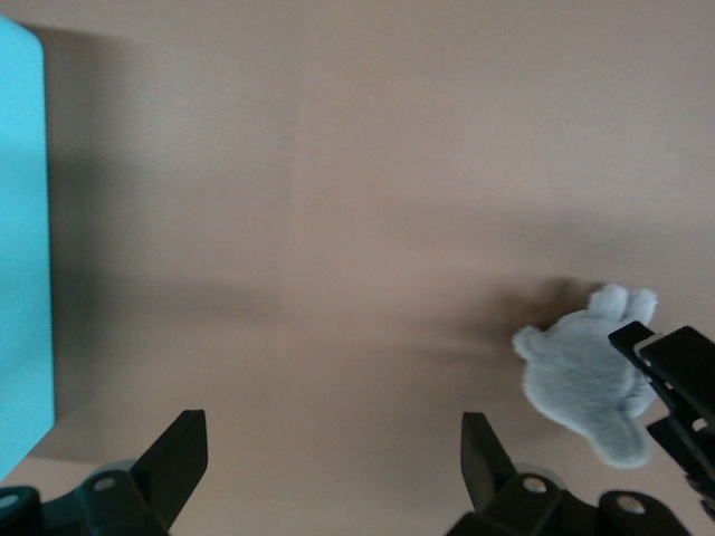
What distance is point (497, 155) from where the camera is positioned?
1.002ft

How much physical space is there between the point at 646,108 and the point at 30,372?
474 millimetres

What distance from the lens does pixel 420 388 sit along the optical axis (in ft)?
1.14

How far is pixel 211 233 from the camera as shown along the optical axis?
0.32 metres

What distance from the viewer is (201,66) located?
0.29m

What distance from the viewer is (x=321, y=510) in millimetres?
376

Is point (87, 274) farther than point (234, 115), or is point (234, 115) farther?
point (87, 274)

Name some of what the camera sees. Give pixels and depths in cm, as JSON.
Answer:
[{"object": "blue container", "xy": [24, 278], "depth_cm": 29.0}]

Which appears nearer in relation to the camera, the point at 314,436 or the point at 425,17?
the point at 425,17

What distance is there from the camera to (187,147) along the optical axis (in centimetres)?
30.2

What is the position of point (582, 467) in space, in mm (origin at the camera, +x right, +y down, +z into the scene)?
(190, 167, 368)

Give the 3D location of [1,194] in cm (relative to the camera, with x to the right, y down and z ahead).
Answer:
(-21.8, -4.7, 26.1)

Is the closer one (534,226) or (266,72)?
(266,72)

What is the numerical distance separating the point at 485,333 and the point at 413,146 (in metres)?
0.15

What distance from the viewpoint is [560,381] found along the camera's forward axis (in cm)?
30.1

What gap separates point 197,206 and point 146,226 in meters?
0.04

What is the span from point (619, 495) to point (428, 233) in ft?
0.76

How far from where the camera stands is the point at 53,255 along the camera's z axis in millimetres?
318
